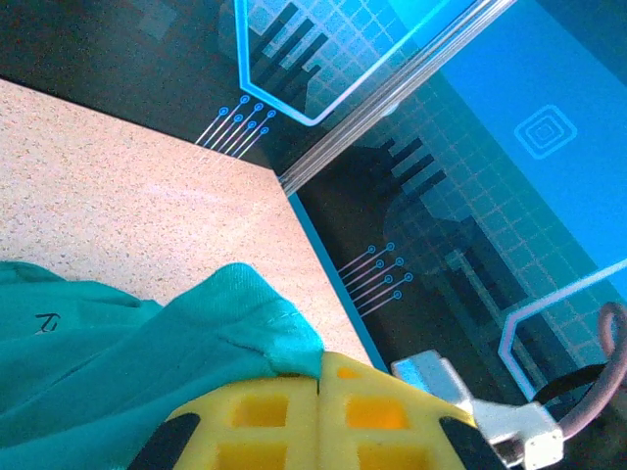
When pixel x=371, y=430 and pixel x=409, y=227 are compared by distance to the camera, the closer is pixel x=371, y=430.
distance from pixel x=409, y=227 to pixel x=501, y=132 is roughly 9.5 inches
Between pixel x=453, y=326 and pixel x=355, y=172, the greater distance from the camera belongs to pixel x=355, y=172.
